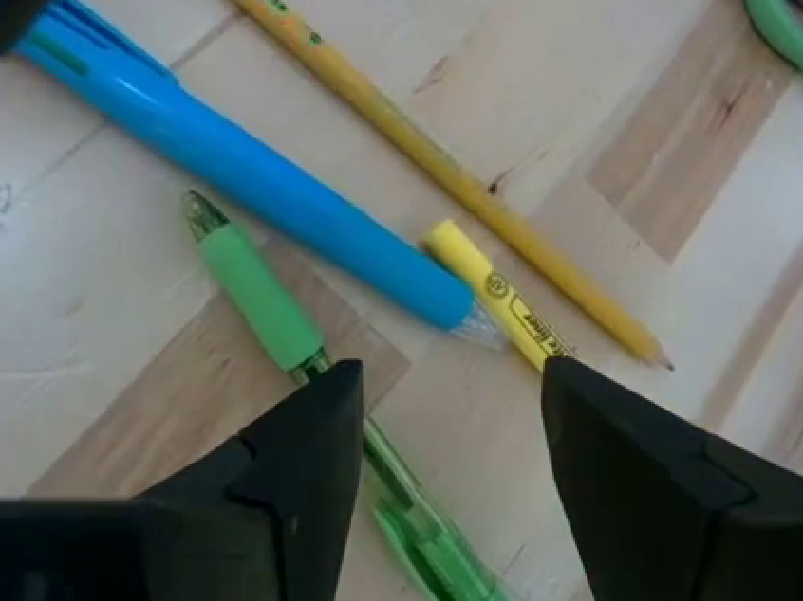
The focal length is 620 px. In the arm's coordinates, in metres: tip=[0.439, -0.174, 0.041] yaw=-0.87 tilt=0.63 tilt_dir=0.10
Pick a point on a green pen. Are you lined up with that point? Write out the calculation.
Green pen: pixel (428, 543)
Going straight down, the gripper lands at: (375, 386)
Offset right in the picture: about 0.011 m
Offset up in the picture: about -0.037 m
Picture right, in the arm's axes = (cos(yaw), sin(yaw)) = (cos(-0.87), sin(-0.87)) = (0.645, -0.764)
Picture up, in the arm's axes = (-sin(yaw), cos(yaw)) = (0.764, 0.645)
Move = offset right * picture right + offset up * picture up = 0.011 * (0.645, -0.764) + (-0.037) * (0.764, 0.645) = (-0.021, -0.032) m
Goal = tip + move = (0.439, -0.174) + (-0.021, -0.032) = (0.418, -0.206) m
Length of the move = sqrt((-0.021)^2 + (-0.032)^2) = 0.038 m
Lined up (within 0.02 m)? 0.038 >= 0.02, so no
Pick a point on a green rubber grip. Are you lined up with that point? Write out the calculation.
Green rubber grip: pixel (289, 334)
Going straight down, the gripper lands at: (375, 386)
Offset right in the picture: about -0.023 m
Offset up in the picture: about 0.012 m
Picture right, in the arm's axes = (cos(yaw), sin(yaw)) = (cos(-0.87), sin(-0.87)) = (0.645, -0.764)
Picture up, in the arm's axes = (-sin(yaw), cos(yaw)) = (0.764, 0.645)
Move = offset right * picture right + offset up * picture up = -0.023 * (0.645, -0.764) + 0.012 * (0.764, 0.645) = (-0.006, 0.025) m
Goal = tip + move = (0.439, -0.174) + (-0.006, 0.025) = (0.433, -0.149) m
Length of the move = sqrt((-0.006)^2 + 0.025^2) = 0.026 m
Lined up (within 0.02 m)? 0.026 >= 0.02, so no
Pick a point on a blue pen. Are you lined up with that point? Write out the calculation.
Blue pen: pixel (74, 44)
Going straight down, the gripper lands at: (375, 386)
Offset right in the picture: about -0.069 m
Offset up in the picture: about 0.070 m
Picture right, in the arm's axes = (cos(yaw), sin(yaw)) = (cos(-0.87), sin(-0.87)) = (0.645, -0.764)
Picture up, in the arm's axes = (-sin(yaw), cos(yaw)) = (0.764, 0.645)
Move = offset right * picture right + offset up * picture up = -0.069 * (0.645, -0.764) + 0.070 * (0.764, 0.645) = (0.009, 0.098) m
Goal = tip + move = (0.439, -0.174) + (0.009, 0.098) = (0.448, -0.076) m
Length of the move = sqrt(0.009^2 + 0.098^2) = 0.098 m
Lined up (within 0.02 m)? 0.098 >= 0.02, so no
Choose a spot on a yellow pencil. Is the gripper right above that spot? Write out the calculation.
Yellow pencil: pixel (264, 6)
Going straight down, the gripper lands at: (375, 386)
Offset right in the picture: about -0.030 m
Offset up in the picture: about 0.091 m
Picture right, in the arm's axes = (cos(yaw), sin(yaw)) = (cos(-0.87), sin(-0.87)) = (0.645, -0.764)
Picture up, in the arm's axes = (-sin(yaw), cos(yaw)) = (0.764, 0.645)
Move = offset right * picture right + offset up * picture up = -0.030 * (0.645, -0.764) + 0.091 * (0.764, 0.645) = (0.050, 0.082) m
Goal = tip + move = (0.439, -0.174) + (0.050, 0.082) = (0.489, -0.092) m
Length of the move = sqrt(0.050^2 + 0.082^2) = 0.096 m
Lined up (within 0.02 m)? 0.096 >= 0.02, so no
